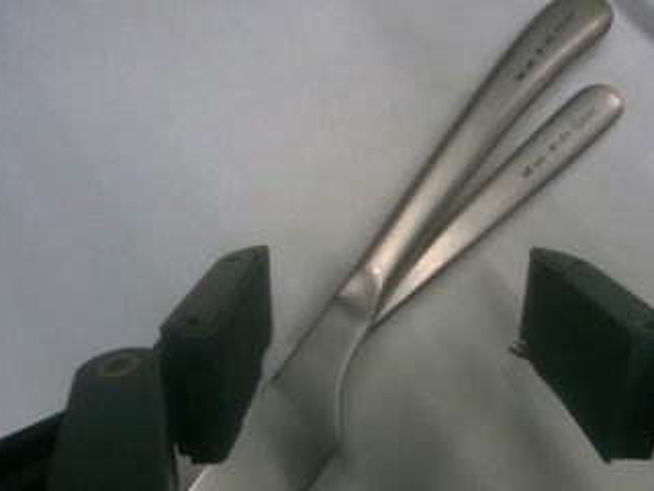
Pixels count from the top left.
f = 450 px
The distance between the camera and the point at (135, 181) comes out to 0.131 m.
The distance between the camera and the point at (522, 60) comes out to 0.120 m.
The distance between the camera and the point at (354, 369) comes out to 0.113 m.
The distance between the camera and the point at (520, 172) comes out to 0.117 m.
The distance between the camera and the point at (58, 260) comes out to 0.129 m.
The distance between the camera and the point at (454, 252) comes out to 0.115 m.
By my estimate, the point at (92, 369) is 0.063 m from the camera.
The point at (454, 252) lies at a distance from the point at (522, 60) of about 0.058 m.
